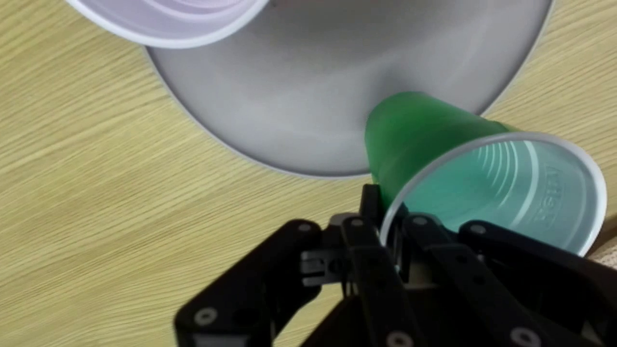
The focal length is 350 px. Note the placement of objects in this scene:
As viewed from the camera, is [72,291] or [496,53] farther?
[72,291]

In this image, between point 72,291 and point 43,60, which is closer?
point 43,60

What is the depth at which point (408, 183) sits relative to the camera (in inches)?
5.30

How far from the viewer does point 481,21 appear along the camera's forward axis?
0.237 m

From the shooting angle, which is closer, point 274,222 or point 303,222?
point 303,222

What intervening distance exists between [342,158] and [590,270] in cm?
20.6

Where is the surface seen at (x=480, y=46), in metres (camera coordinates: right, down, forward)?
(0.118, -0.088, 0.245)

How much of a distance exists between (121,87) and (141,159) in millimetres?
63

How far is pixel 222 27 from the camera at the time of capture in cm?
13.9

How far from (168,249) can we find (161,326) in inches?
5.00

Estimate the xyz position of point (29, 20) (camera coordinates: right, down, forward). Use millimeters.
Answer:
(-192, -105, 242)

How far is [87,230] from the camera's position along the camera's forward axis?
0.341m

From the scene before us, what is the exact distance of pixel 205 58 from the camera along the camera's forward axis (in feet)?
0.829

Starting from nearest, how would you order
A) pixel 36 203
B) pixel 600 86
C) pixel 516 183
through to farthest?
1. pixel 516 183
2. pixel 600 86
3. pixel 36 203

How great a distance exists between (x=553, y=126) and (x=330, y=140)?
175 millimetres

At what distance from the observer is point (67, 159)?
0.301 m

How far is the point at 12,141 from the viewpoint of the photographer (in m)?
0.291

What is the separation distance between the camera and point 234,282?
0.319 feet

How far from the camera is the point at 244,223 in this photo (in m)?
0.334

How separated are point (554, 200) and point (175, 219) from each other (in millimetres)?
295

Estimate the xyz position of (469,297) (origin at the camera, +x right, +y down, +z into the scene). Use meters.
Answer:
(0.037, 0.029, 0.083)

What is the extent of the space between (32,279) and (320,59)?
1.251 feet

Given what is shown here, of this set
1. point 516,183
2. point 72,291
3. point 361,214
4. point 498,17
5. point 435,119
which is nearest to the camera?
point 361,214
